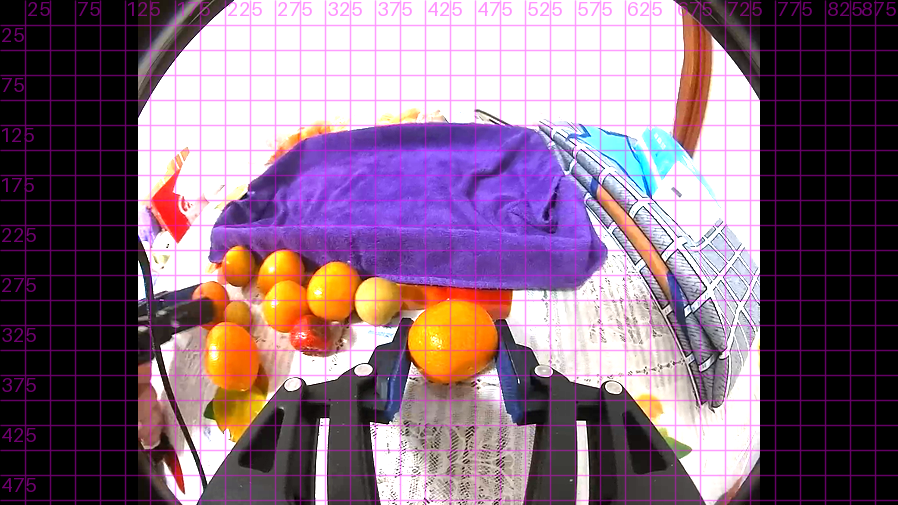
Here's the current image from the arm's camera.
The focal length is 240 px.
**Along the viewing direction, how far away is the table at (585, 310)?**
About 5.3 inches

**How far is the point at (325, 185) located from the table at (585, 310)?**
About 10.8 inches

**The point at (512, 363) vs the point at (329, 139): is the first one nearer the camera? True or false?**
True

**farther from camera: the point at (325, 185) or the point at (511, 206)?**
The point at (325, 185)

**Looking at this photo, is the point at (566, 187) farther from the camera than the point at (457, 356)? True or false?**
True

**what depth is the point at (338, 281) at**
About 4.9 inches

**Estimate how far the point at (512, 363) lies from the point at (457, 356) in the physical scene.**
About 0.8 inches

